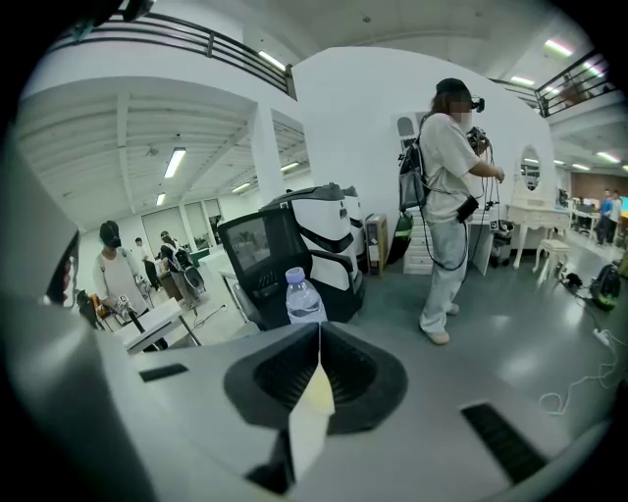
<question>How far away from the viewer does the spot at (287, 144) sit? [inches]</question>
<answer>126.6</answer>
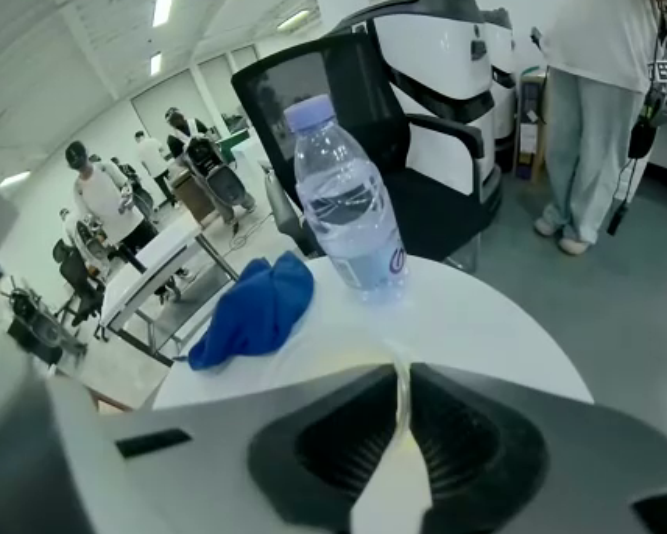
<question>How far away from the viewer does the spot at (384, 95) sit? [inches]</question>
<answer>25.9</answer>
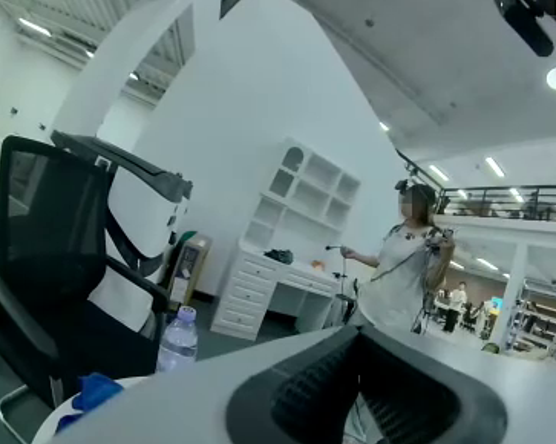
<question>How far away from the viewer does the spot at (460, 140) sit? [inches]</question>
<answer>192.2</answer>
